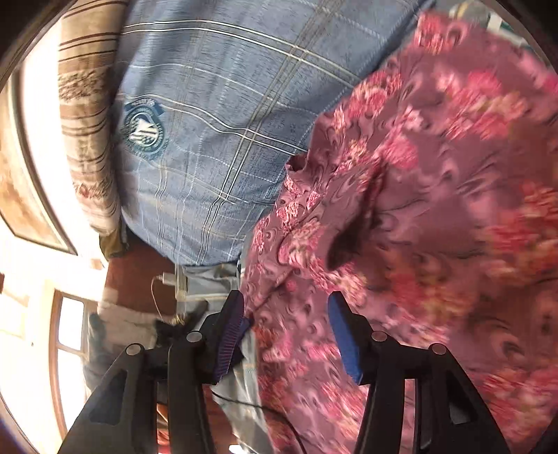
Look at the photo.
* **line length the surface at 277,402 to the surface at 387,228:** 27.2 centimetres
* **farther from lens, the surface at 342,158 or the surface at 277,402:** The surface at 277,402
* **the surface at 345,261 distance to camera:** 15.2 centimetres
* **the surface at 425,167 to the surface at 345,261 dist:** 8.7 centimetres
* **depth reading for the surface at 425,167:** 10.3 centimetres
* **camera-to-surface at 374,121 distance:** 16.2 centimetres
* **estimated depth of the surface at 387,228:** 12.6 centimetres
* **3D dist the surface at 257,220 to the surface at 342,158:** 29.9 centimetres
